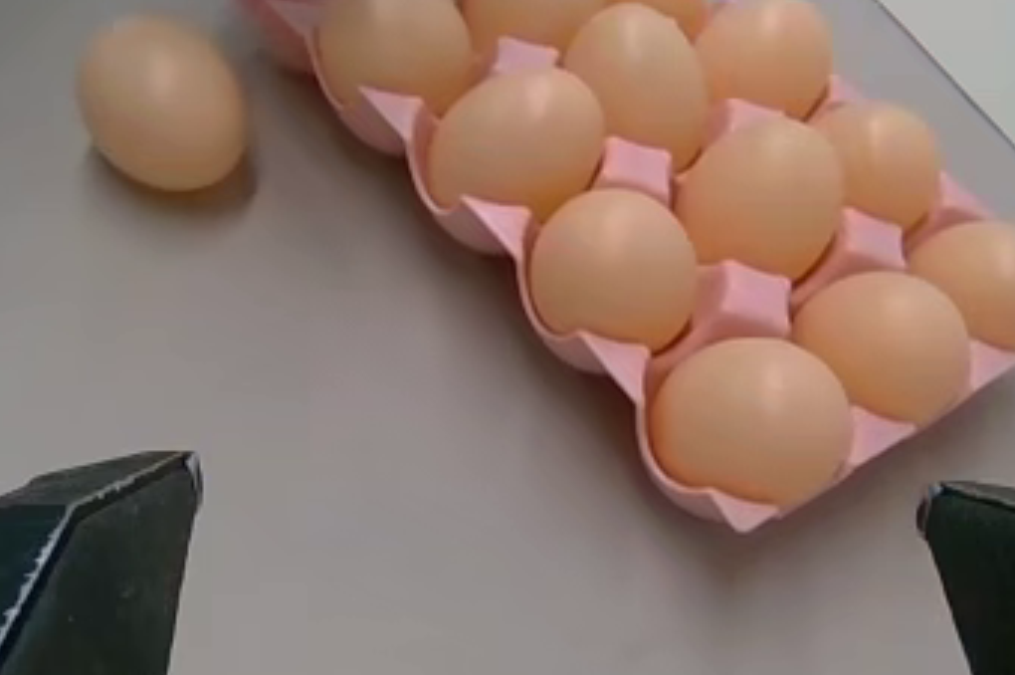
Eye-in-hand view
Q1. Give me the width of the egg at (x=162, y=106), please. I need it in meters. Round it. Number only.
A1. 0.04

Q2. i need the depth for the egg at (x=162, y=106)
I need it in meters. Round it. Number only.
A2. 0.28

